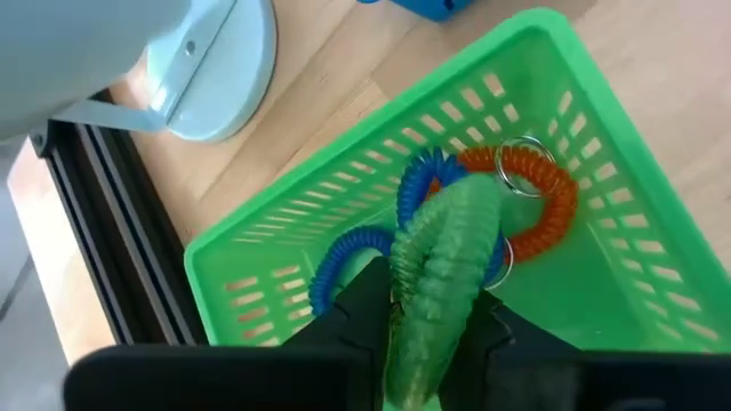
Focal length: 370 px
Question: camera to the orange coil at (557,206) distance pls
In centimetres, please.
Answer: around 12.7 cm

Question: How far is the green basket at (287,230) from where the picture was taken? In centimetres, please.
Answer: around 15.7 cm

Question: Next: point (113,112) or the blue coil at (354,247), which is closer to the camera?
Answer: the blue coil at (354,247)

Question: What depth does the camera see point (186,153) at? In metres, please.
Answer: around 0.237 m

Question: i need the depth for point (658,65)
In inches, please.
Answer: around 4.7 in

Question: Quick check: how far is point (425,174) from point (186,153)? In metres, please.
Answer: around 0.174 m

